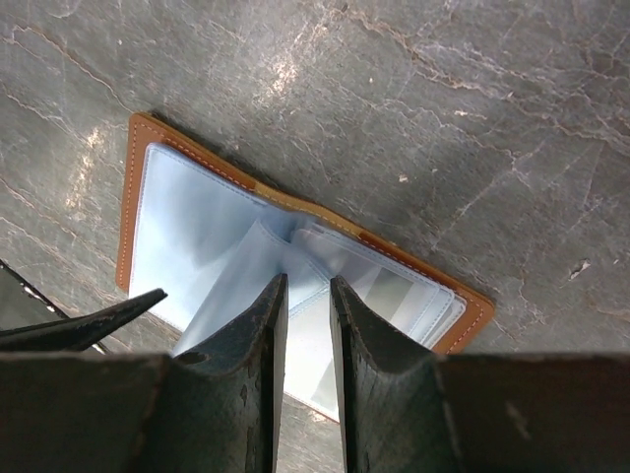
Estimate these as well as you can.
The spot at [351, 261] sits 0.149 m from the camera.
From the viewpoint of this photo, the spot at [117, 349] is 0.245 m away.
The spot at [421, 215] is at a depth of 0.136 m.
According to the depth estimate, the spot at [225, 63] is 0.134 m from the camera.
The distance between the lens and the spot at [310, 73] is 0.126 m.
